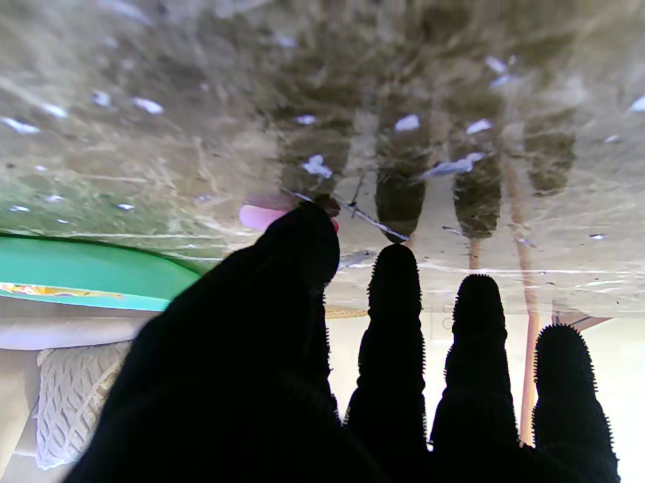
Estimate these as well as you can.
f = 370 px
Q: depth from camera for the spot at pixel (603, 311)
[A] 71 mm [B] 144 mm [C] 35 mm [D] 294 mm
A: D
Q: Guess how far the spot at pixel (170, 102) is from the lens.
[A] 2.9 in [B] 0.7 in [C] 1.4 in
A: A
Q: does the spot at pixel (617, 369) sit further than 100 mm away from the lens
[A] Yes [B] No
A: A
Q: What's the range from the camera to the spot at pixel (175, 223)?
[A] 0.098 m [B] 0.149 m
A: B
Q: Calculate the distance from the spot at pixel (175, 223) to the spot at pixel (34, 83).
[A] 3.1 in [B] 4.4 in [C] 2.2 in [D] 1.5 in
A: A
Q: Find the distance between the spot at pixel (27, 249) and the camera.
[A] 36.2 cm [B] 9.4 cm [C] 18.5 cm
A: C
